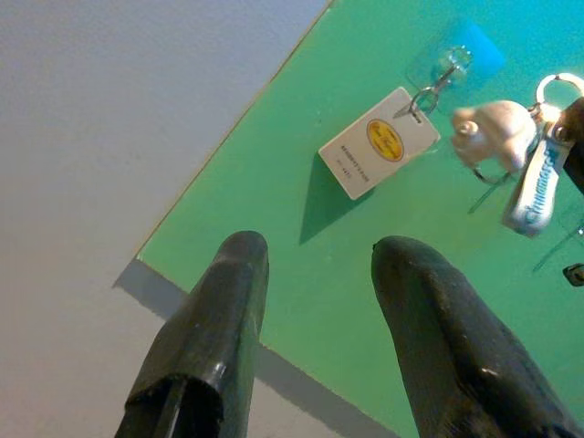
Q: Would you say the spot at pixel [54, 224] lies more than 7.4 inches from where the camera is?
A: yes
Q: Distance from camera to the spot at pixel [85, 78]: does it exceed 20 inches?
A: no
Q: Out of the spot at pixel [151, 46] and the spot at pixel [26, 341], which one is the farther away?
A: the spot at pixel [26, 341]
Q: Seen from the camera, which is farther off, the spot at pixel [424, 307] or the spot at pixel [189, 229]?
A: the spot at pixel [189, 229]
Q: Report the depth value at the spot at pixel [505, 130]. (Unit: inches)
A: 7.0 inches
